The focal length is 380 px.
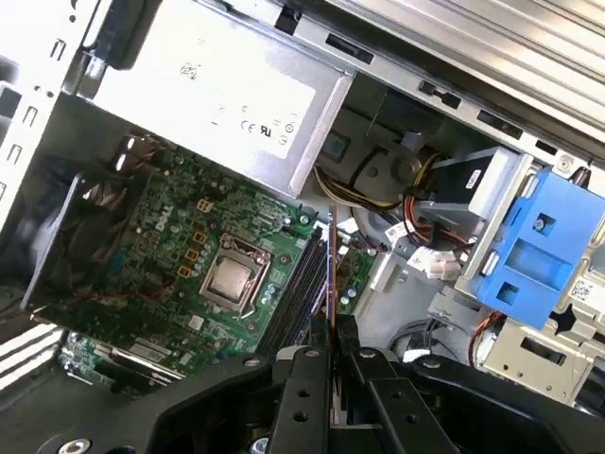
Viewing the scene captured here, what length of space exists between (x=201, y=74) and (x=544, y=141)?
7.68 inches

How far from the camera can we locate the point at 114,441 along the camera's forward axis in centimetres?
7.3

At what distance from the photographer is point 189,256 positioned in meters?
0.36

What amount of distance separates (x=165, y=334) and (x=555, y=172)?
328 mm

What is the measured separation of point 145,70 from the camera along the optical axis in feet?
0.69

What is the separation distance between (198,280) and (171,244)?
43mm

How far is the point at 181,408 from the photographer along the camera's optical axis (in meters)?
0.09

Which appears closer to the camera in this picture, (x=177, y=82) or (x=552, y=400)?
(x=552, y=400)

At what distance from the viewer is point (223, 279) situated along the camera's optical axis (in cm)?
36.0

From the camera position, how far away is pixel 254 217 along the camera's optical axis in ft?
1.18

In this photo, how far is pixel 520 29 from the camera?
7.29 inches

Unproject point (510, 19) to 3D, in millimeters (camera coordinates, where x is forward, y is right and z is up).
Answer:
(184, 104, 105)

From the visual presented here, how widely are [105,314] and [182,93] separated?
22.5 cm

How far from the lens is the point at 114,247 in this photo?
0.31 m

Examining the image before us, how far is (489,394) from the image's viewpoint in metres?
0.09

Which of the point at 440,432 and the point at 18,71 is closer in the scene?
the point at 440,432

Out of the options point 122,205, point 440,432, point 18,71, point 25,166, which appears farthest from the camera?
point 18,71

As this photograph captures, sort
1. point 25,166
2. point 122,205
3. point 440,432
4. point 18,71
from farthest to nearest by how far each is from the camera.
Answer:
point 18,71
point 122,205
point 25,166
point 440,432

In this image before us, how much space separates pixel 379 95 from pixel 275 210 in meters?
0.17

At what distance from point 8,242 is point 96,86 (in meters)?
0.10

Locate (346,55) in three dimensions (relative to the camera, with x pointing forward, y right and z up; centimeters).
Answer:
(20.0, 2.3, 9.4)

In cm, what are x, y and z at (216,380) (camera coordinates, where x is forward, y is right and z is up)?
(9.8, -2.3, -4.0)

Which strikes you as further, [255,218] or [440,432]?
[255,218]
